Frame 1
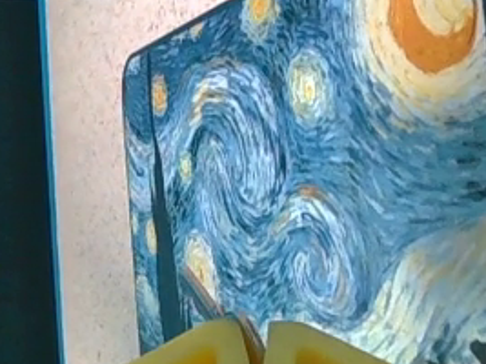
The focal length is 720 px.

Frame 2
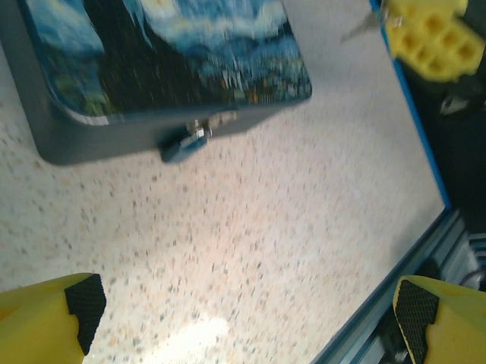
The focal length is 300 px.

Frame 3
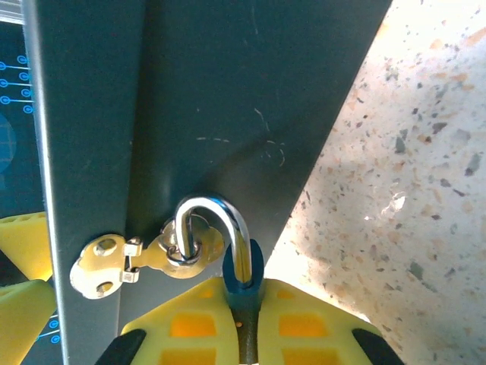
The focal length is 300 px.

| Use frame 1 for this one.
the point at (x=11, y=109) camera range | 78.7cm |
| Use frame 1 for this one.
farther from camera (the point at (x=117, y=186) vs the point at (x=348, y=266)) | the point at (x=117, y=186) |
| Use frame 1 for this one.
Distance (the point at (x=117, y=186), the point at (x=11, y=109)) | 32.2cm |
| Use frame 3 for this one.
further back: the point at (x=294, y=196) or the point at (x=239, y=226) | the point at (x=294, y=196) |
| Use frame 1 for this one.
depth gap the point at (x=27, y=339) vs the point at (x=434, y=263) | 68.8cm |
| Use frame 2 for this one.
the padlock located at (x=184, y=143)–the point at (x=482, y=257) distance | 67.9cm |
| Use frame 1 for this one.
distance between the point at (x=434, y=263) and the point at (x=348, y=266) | 2.4cm |
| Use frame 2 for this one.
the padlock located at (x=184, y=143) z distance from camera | 19.3cm |
